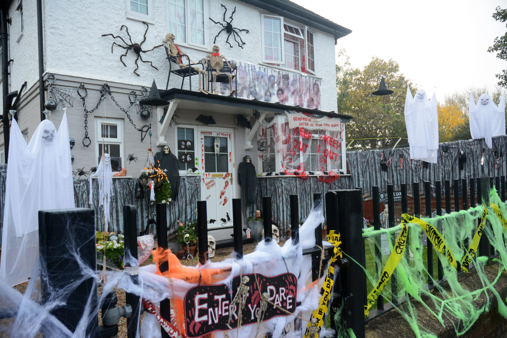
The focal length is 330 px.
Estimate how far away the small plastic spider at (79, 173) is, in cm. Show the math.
Opposite edges: (73, 175), (89, 171)
True size ≈ 31.5 cm
Apparent size = √((89 - 73)² + (175 - 171)²) = 16 px
Distance from the camera = focal length × true size / apparent size = 330 × 31.5 / 16 = 649.7 cm
